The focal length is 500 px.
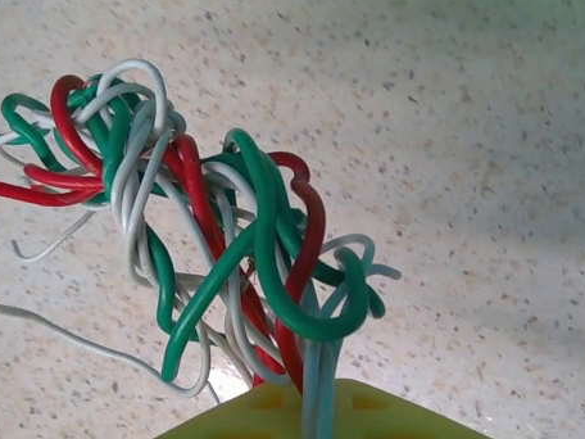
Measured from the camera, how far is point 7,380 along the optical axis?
0.294 m

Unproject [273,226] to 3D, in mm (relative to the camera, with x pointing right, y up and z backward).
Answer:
(-3, -1, -78)

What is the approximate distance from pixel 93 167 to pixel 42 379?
0.227 meters

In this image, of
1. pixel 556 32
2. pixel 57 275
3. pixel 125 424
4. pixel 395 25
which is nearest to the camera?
pixel 556 32

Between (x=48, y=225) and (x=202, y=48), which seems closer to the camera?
(x=202, y=48)

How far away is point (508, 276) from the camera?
185 mm

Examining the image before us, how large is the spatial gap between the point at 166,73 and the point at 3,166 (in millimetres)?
123

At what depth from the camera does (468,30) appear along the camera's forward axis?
0.192m

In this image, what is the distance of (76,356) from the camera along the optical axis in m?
0.272

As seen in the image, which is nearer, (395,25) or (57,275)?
(395,25)

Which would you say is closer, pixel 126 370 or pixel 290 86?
pixel 290 86

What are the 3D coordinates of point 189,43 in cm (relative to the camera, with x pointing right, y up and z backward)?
(-5.0, 8.6, -24.6)

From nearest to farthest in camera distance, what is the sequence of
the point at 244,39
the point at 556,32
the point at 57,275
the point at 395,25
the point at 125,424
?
the point at 556,32
the point at 395,25
the point at 244,39
the point at 125,424
the point at 57,275

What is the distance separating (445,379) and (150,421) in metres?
0.148

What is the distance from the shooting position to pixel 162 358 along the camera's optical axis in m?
0.249

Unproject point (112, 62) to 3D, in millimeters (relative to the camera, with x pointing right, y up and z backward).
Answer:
(-94, 82, -265)

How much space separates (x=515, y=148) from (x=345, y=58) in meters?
0.079

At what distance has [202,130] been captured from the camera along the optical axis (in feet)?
0.793

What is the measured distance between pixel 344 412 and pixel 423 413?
0.47 inches

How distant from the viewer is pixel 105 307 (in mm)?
264

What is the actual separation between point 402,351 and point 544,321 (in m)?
0.055

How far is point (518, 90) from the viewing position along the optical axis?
18.4 cm

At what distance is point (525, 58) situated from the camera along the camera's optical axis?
7.23 inches
